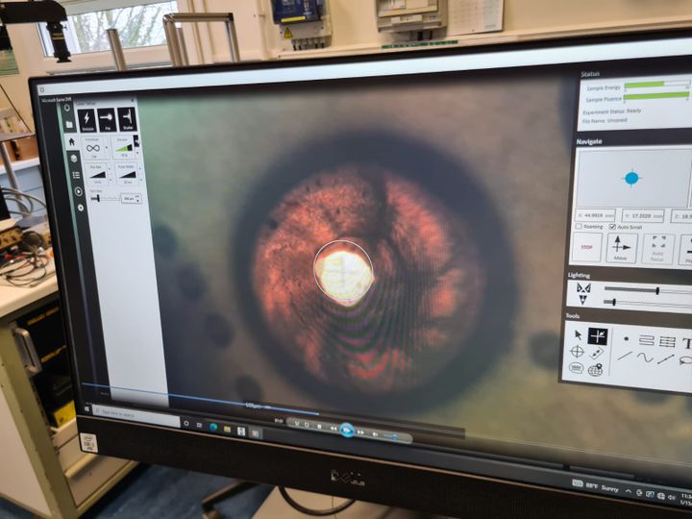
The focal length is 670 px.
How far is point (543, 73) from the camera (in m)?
0.366
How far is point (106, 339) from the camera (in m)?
0.477
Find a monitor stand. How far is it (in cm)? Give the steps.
Pixel: (326, 502)
Opposite edges: (262, 504), (432, 517)
Size in the image = √((432 − 262)² + (517 − 504)²) = 170 px
True size ≈ 14.5 cm
Distance = focal length × true size / size in the image = 670 × 14.5 / 170 = 57.1 cm
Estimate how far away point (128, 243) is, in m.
0.456
